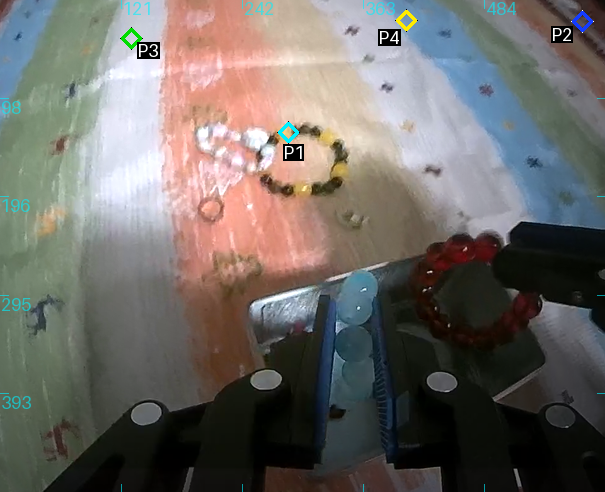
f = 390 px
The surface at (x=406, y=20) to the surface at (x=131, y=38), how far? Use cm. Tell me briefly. About 37.6 cm.
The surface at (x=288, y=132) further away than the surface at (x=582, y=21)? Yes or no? No
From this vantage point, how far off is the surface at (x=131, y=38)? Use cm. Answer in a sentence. I'd estimate 38.4 cm.
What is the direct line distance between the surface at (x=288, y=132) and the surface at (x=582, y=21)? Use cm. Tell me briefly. Around 94.1 cm, point to point.
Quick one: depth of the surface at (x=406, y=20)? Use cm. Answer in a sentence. The depth is 47.3 cm.
